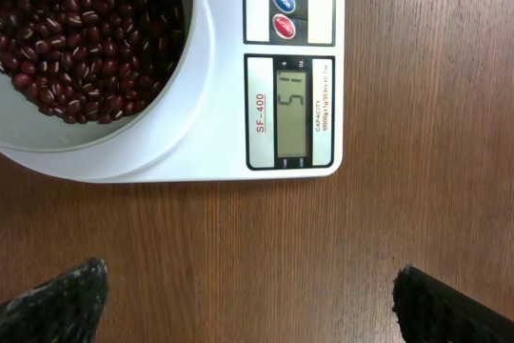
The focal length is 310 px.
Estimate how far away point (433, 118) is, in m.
0.214
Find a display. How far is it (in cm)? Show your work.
Location: (290, 77)
Edge pixels: (291, 70), (292, 156)
Size in pixels = √((292 - 291)² + (156 - 70)²) = 86 px
True size ≈ 5.2 cm
Distance = focal length × true size / size in pixels = 310 × 5.2 / 86 = 18.7 cm
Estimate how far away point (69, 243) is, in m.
0.212
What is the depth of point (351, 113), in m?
0.210
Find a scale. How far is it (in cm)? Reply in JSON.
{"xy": [242, 123], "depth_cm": 18.5}
